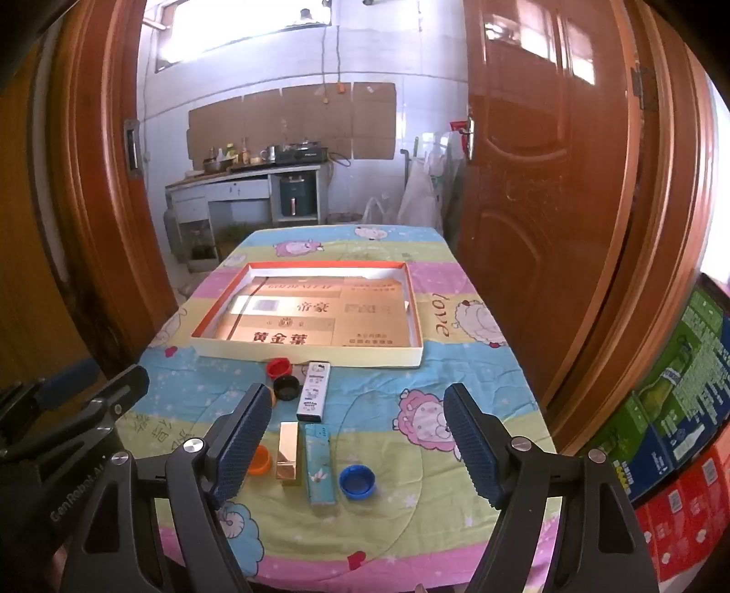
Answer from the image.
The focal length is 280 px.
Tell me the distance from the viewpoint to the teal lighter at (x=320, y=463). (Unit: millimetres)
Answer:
around 220 mm
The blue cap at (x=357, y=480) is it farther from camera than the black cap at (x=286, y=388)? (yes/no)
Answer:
no
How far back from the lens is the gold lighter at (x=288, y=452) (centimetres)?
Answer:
around 22.2 cm
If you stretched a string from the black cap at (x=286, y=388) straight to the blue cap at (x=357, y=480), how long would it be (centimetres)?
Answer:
around 13.2 cm
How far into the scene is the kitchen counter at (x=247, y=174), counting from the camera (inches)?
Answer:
around 61.2 in
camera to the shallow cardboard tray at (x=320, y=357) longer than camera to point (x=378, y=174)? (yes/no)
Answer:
no
